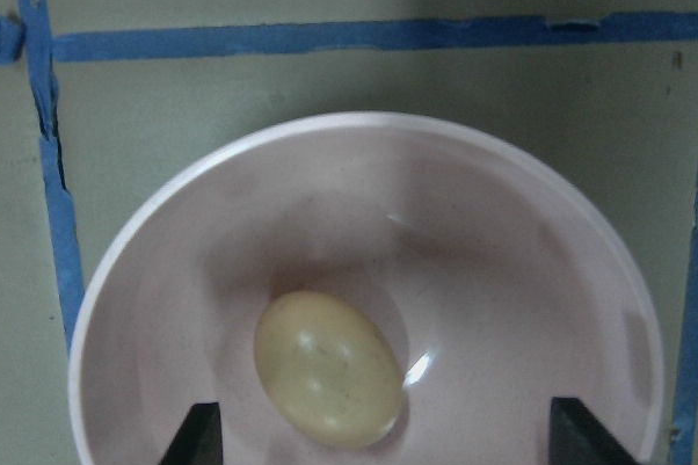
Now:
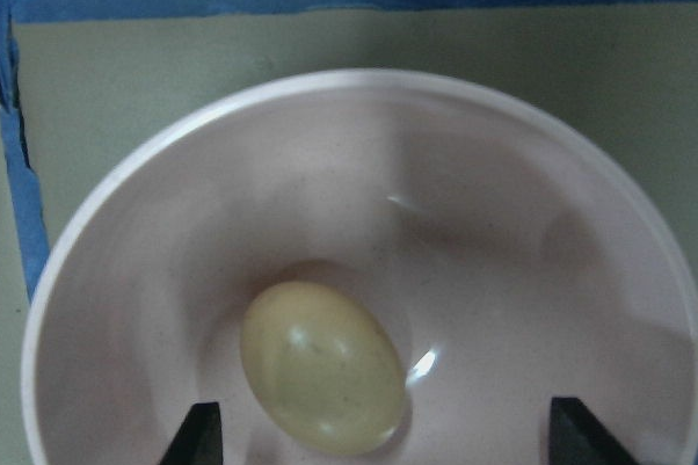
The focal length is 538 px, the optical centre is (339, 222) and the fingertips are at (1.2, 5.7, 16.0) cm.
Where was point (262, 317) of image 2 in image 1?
[273, 322]
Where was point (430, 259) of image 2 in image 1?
[425, 270]
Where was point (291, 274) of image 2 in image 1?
[300, 284]
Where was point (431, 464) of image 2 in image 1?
[427, 458]
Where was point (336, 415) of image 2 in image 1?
[339, 411]
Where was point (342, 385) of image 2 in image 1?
[344, 383]
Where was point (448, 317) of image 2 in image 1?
[441, 323]
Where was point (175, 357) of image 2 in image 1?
[195, 359]
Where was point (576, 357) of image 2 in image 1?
[556, 359]
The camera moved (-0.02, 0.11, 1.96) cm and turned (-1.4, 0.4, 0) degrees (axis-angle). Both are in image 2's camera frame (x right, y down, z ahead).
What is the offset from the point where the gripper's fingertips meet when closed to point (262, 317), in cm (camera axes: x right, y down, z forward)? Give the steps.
Match in image 1: (273, 322)
Lens distortion: small
Without the rotation = (273, 322) rotated by (1.4, -0.4, 0) degrees = (269, 309)
Parallax in y = 309 − 317 = -8 px, too small to triangulate
Depth by eye ≈ 15.7 cm
Right of the camera = (x − centre x) × depth ÷ focal length = (262 − 339) × 15.7 ÷ 538 = -2.2 cm
Down from the camera = (y − centre y) × depth ÷ focal length = (317 − 222) × 15.7 ÷ 538 = 2.8 cm
From the fingertips = (right, down, depth) − fingertips = (-2.2, 2.8, 15.7) − (1.2, 5.7, 16.0) = (-3.4, -2.9, -0.3) cm
Would the fingertips close on that exact spot? no
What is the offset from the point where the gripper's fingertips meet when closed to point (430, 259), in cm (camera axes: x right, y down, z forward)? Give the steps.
Match in image 1: (425, 270)
Lens distortion: small
Without the rotation = (425, 270) rotated by (1.4, -0.4, 0) degrees = (421, 257)
Parallax in x = 421 − 430 = -9 px, too small to triangulate
Depth by eye ≈ 17.6 cm
Right of the camera = (x − centre x) × depth ÷ focal length = (430 − 339) × 17.6 ÷ 538 = 3.0 cm
Down from the camera = (y − centre y) × depth ÷ focal length = (259 − 222) × 17.6 ÷ 538 = 1.2 cm
From the fingertips = (right, down, depth) − fingertips = (3.0, 1.2, 17.6) − (1.2, 5.7, 16.0) = (1.8, -4.5, 1.6) cm
Would the fingertips close on that exact spot? no
